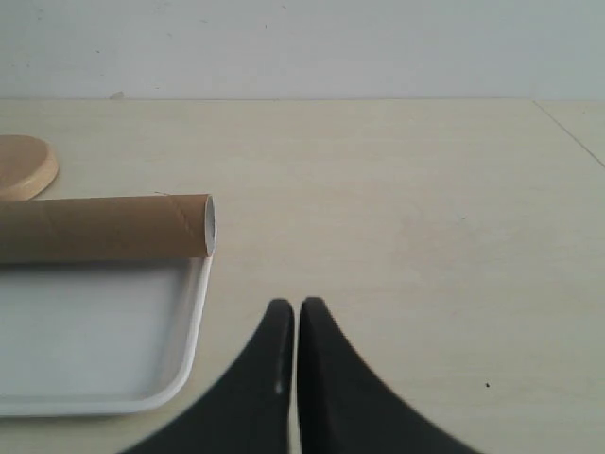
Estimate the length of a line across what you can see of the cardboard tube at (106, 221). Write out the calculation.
Actual size ≈ 4.7 cm
Opposite edges: (106, 198), (108, 259)
Size in the image = √((108 - 106)² + (259 - 198)²) = 61 px
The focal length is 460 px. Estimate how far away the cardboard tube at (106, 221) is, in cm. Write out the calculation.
Distance from the camera = focal length × actual size / size in the image = 460 × 4.7 / 61 = 35.4 cm
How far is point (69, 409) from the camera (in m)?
0.279
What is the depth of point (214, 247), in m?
0.396
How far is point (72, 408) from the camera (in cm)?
27.9
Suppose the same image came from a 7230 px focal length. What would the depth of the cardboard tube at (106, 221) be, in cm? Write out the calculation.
Distance from the camera = focal length × actual size / size in the image = 7230 × 4.7 / 61 = 557.1 cm
